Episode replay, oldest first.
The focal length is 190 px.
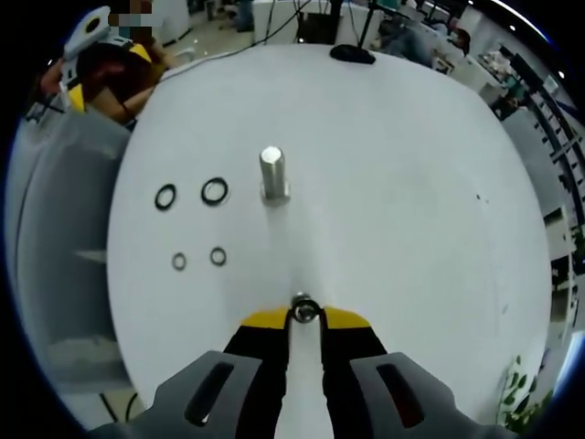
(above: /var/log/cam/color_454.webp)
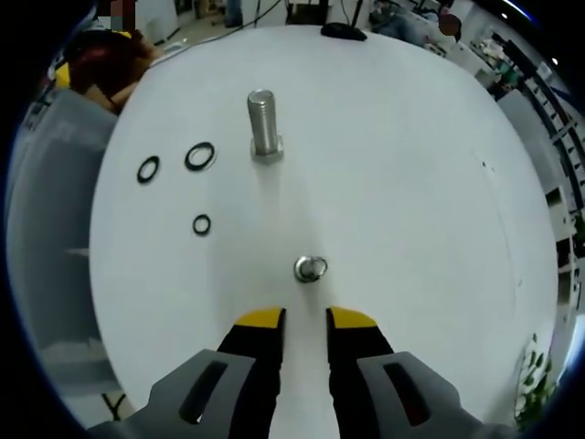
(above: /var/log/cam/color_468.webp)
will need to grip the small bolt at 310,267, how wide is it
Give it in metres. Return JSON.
{"estimate_m": 0.025}
